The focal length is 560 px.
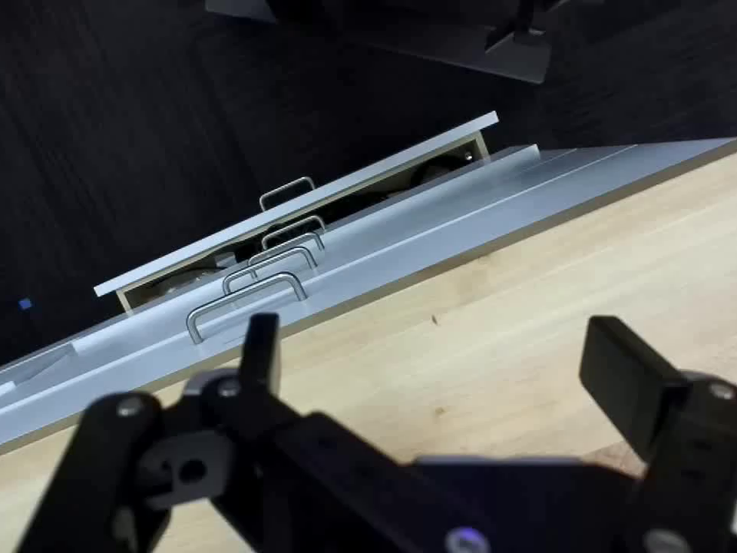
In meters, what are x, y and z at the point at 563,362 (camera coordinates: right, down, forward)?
(0.126, 0.056, 0.375)

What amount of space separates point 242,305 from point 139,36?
0.833 m

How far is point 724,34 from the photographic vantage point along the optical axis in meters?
1.149

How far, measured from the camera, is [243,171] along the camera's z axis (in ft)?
3.831

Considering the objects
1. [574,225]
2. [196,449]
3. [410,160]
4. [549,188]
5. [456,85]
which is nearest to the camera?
[196,449]

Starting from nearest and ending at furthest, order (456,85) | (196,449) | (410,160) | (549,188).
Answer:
(196,449) < (549,188) < (410,160) < (456,85)

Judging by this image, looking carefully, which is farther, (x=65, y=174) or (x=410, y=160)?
(x=65, y=174)

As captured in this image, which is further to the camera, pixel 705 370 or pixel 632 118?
pixel 632 118

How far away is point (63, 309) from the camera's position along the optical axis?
1.213 metres

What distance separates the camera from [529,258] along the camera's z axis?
361 mm

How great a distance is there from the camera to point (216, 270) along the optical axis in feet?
3.290

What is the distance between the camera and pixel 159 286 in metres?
1.005

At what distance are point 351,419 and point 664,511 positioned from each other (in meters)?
0.312

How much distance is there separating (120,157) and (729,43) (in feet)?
4.064

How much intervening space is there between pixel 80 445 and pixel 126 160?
3.912ft

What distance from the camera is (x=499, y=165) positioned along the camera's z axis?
32.59 inches

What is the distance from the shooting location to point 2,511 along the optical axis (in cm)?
38.3

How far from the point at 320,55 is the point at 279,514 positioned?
114.7 centimetres

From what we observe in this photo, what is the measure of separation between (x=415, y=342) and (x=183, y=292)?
1.957 ft

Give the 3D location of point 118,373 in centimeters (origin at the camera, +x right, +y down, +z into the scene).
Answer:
(-21.9, 8.5, 47.8)

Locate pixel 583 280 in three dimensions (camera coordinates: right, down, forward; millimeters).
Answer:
(135, 3, 365)

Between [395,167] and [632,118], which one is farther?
[632,118]

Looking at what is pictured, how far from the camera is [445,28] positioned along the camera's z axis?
3.551 feet
